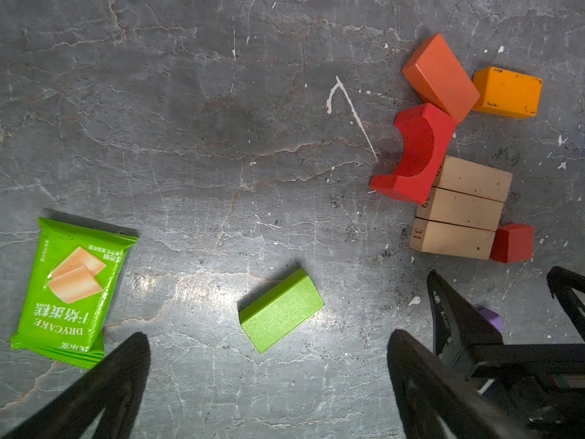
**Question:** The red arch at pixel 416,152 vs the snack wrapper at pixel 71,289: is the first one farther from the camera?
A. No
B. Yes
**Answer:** B

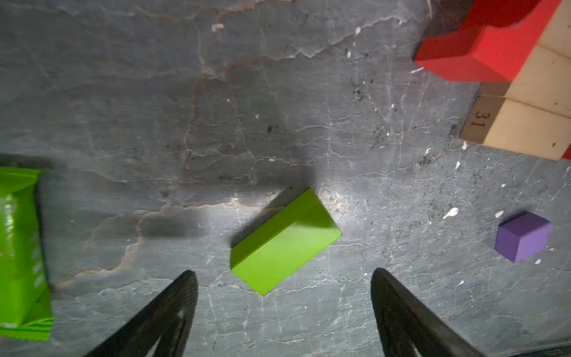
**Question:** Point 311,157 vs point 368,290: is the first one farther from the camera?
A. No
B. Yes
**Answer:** A

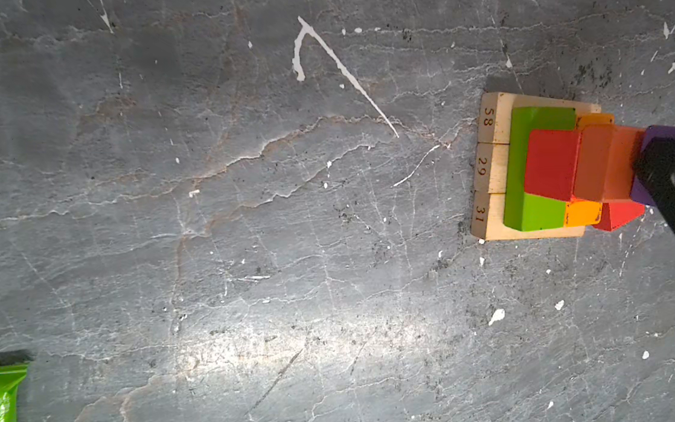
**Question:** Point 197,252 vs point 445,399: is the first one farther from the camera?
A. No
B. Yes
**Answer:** A

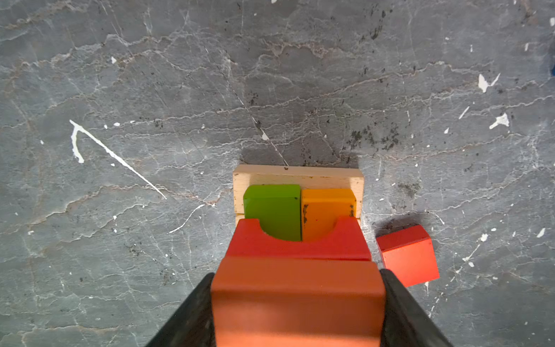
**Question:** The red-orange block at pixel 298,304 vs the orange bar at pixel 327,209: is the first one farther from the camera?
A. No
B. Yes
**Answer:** A

